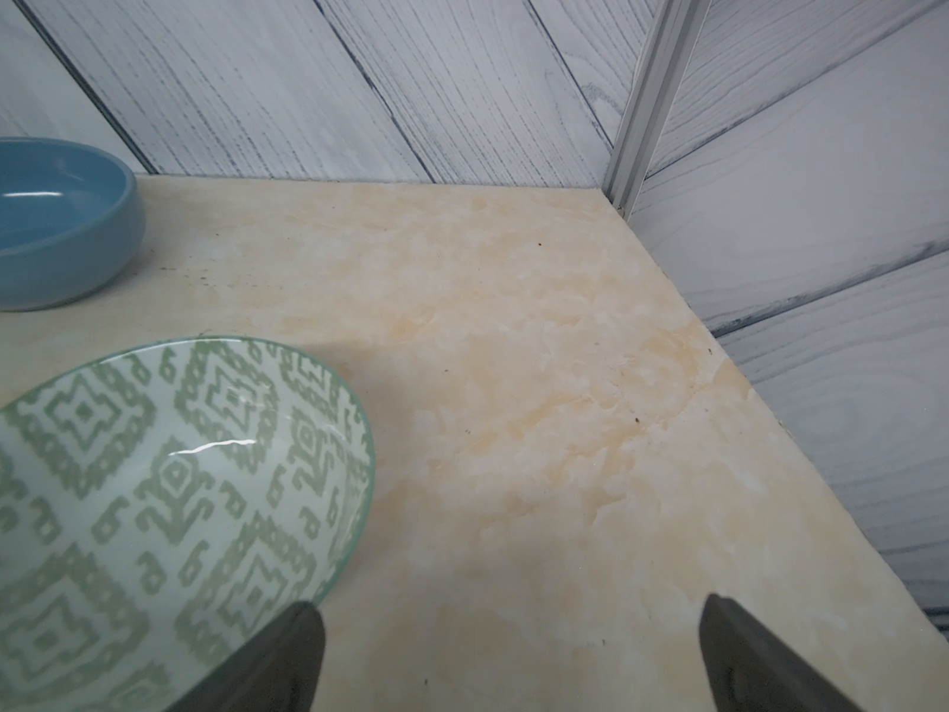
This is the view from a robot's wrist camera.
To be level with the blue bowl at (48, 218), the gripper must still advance 0.188m.
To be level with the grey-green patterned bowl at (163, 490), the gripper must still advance 0.052m.
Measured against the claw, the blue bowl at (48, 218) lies left.
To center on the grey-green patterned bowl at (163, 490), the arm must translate left.
